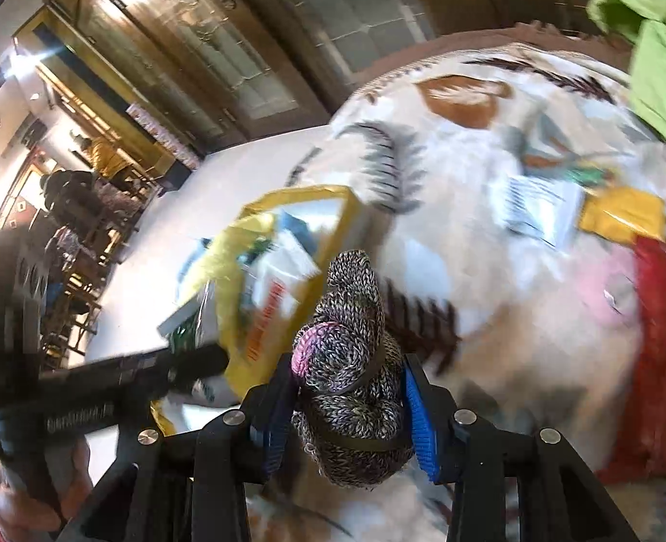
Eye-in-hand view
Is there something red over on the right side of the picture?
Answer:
Yes, along the right edge.
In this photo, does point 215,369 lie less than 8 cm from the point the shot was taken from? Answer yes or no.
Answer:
No.
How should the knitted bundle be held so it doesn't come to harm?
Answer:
Squeeze it gently but firmly around the middle, since it's soft, and avoid snagging the yarn.
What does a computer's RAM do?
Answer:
It temporarily holds data in use.
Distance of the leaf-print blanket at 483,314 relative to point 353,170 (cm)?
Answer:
22.5
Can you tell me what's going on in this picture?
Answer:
A black gripper with blue pads holds a bundled, speckled knit item above a leaf-patterned cloth, with a yellow-edged box of packets and other items nearby and people seated in the background.
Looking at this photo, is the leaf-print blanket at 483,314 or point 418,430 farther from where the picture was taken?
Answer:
leaf-print blanket at 483,314
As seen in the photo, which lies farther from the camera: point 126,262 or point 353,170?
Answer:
point 126,262
